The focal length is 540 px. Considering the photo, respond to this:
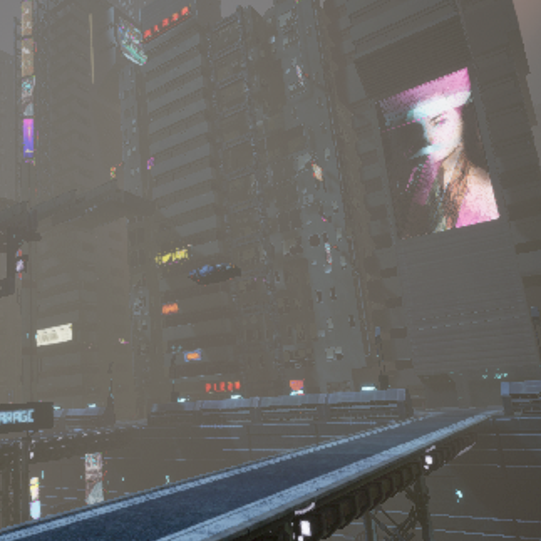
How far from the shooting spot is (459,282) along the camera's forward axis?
50.5 m

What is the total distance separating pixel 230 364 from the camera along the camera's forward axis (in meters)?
59.0

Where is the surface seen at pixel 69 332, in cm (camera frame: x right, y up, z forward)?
(-2883, -880, 7242)

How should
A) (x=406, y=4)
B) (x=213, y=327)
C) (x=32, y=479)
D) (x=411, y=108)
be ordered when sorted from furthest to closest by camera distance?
(x=411, y=108) → (x=213, y=327) → (x=406, y=4) → (x=32, y=479)

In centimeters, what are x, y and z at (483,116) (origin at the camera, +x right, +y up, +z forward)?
(1782, 1350, 5149)

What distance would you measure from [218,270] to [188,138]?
27.5 m

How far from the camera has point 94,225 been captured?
230 ft

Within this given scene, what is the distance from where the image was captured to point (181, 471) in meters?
47.9

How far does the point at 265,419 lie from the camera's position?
1786 inches

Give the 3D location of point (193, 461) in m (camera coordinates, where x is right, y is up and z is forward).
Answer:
(-7.15, -17.06, 47.46)

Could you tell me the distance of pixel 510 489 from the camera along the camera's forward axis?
36.9m

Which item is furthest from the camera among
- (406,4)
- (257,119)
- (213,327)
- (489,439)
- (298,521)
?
(257,119)

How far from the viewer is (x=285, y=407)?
44.7 m

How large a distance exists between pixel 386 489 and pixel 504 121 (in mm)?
43050

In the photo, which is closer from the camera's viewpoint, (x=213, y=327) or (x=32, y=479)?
(x=32, y=479)

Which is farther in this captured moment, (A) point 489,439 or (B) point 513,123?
(B) point 513,123

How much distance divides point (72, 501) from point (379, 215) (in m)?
43.0

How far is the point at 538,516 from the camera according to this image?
36021 mm

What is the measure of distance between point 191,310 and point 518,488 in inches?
1402

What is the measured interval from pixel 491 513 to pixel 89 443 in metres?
30.8

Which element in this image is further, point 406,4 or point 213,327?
point 213,327

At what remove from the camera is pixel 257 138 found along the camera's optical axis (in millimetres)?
62253

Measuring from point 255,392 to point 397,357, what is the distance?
15344 mm
